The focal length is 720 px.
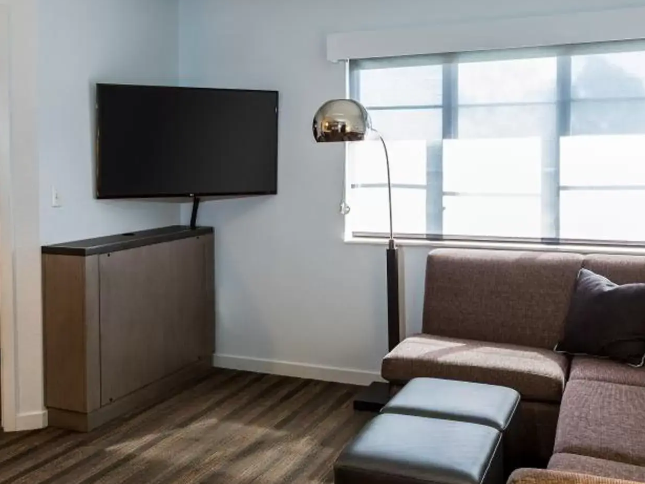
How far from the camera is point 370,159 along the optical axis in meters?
4.40

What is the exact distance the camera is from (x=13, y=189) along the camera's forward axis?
3.58 m

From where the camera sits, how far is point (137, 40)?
4.26 metres

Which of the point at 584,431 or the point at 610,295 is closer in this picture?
the point at 584,431

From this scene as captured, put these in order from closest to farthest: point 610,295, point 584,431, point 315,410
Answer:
point 584,431 < point 610,295 < point 315,410

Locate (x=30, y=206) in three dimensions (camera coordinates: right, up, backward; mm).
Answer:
(-1477, 189, -3604)

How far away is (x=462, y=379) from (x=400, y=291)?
1072mm

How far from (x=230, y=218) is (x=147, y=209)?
532 mm

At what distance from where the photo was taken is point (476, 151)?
4.12 m

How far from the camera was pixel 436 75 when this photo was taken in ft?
13.7

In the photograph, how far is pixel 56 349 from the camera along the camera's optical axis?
12.0 feet

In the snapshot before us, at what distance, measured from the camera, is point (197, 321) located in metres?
4.52

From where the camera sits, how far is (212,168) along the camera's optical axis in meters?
4.28

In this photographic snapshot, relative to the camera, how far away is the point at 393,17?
4140mm

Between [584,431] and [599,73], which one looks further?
[599,73]

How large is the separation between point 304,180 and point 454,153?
938mm

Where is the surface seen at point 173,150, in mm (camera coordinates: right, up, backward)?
(-873, 542, -4165)

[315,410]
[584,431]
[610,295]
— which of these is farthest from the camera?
[315,410]

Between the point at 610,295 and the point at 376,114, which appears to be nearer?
the point at 610,295

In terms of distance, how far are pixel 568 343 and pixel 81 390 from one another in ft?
7.76

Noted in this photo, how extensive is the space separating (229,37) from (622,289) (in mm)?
2771

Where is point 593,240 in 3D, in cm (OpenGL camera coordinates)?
(144, 2, -390)

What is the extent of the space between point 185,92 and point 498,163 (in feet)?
6.05
